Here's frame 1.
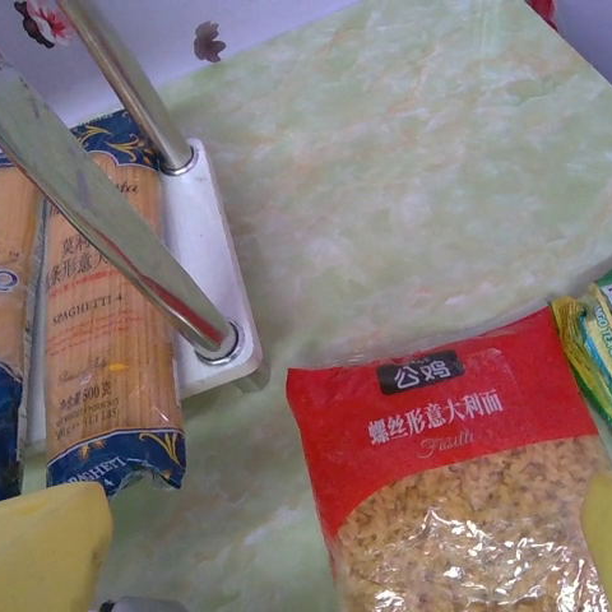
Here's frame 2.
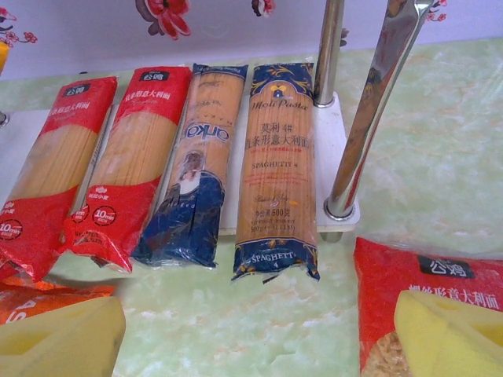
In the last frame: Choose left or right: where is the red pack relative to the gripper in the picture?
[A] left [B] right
A
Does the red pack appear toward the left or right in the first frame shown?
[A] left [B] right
B
